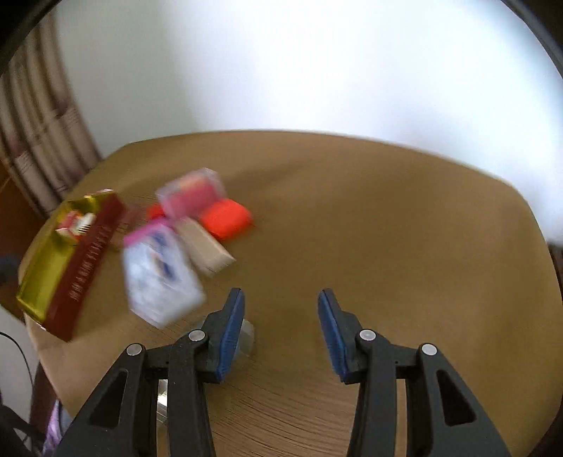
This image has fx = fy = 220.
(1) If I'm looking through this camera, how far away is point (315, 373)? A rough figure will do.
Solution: It's 5 in away.
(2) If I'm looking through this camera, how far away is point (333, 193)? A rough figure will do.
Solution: It's 10 in away.
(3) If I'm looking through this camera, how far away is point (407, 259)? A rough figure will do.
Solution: It's 7 in away.
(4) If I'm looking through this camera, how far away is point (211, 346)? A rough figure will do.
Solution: It's 3 in away.
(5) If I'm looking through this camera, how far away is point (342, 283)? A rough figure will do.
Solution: It's 7 in away.
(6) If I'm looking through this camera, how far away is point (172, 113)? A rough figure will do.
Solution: It's 18 in away.
